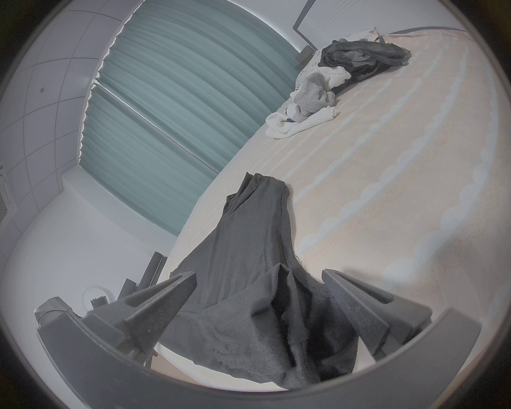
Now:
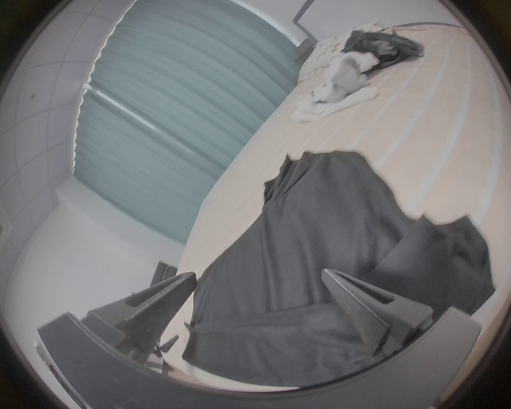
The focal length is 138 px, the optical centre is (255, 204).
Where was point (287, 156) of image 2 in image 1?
[248, 174]
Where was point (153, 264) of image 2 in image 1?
[149, 254]
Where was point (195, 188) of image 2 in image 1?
[193, 186]
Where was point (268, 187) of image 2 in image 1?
[229, 200]
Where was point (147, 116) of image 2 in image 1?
[150, 115]
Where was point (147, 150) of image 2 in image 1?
[149, 146]
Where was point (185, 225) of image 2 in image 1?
[182, 220]
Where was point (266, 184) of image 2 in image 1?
[228, 197]
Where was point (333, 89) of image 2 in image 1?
[298, 108]
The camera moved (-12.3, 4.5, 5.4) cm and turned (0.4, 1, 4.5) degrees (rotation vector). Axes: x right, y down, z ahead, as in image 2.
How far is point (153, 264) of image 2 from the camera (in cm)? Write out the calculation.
Same point in image 1: (149, 254)
Lens distortion: too large to triangulate
Depth ≈ 180.9 cm
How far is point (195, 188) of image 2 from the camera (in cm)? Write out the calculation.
Same point in image 1: (193, 186)
Lens distortion: small
Without the rotation = (193, 186) rotated by (-0.4, -1, -4.5) degrees = (189, 192)
Parallax in x = 189 - 195 = -6 px, too small to triangulate
Depth ≈ 183.4 cm
